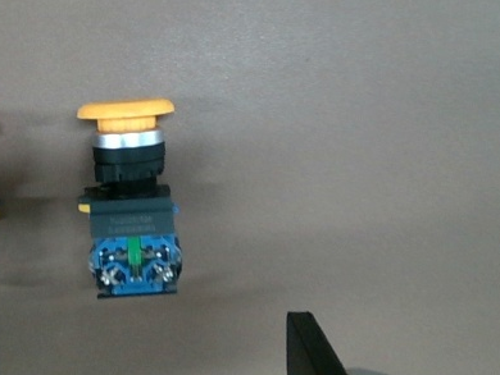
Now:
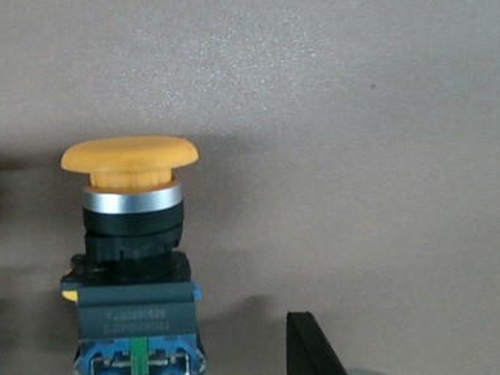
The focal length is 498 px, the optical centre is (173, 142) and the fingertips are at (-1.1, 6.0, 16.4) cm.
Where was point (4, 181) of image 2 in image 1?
[34, 133]
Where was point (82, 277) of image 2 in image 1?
[93, 196]
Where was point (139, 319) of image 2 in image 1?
[133, 223]
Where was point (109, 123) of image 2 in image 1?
[111, 90]
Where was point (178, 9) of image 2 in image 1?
[161, 5]
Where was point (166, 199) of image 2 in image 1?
[151, 138]
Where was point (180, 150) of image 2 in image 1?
[160, 103]
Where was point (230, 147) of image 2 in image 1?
[200, 107]
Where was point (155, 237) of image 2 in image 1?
[144, 165]
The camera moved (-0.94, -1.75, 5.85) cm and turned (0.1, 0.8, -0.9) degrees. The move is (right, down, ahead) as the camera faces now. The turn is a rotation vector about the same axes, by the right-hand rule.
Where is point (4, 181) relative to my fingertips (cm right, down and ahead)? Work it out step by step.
Same point in image 1: (34, 133)
Lens distortion: small
Without the rotation = (34, 133) rotated by (-0.1, -0.8, 0.9) degrees = (27, 132)
Shift in y = 132 − 181 = -49 px
Pixels from centre = 132 − 142 = -10 px
Depth = (focal length × move down − pixels from centre × move ahead) ÷ shift = (498 × (-1.75) − (-10) × 5.85) ÷ (-49) = (-871.5 − (-58.5)) ÷ (-49) = -813 ÷ (-49) = 16.6 cm
Right of the camera = (x − centre x) × depth ÷ focal length = (4 − 173) × 16.6 ÷ 498 = -5.6 cm
Down from the camera = (y − centre y) × depth ÷ focal length = (181 − 142) × 16.6 ÷ 498 = 1.3 cm
From the fingertips = (right, down, depth) − fingertips = (-5.6, 1.3, 16.6) − (-1.1, 6.0, 16.4) = (-4.5, -4.7, 0.2) cm
Between the fingers? no
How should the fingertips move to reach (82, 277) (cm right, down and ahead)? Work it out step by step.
Same point in image 1: (93, 196)
Lens distortion: small
Without the rotation = (93, 196) rotated by (-0.1, -0.8, 0.9) degrees = (85, 196)
Shift in y = 196 − 277 = -81 px
Pixels from centre = 196 − 142 = 54 px
Depth = (focal length × move down − pixels from centre × move ahead) ÷ shift = (498 × (-1.75) − 54 × 5.85) ÷ (-81) = (-871.5 − 315.9) ÷ (-81) = -1187.4 ÷ (-81) = 14.7 cm
Right of the camera = (x − centre x) × depth ÷ focal length = (82 − 173) × 14.7 ÷ 498 = -2.7 cm
Down from the camera = (y − centre y) × depth ÷ focal length = (277 − 142) × 14.7 ÷ 498 = 4.0 cm
From the fingertips = (right, down, depth) − fingertips = (-2.7, 4.0, 14.7) − (-1.1, 6.0, 16.4) = (-1.6, -2.0, -1.7) cm
Between the fingers? no
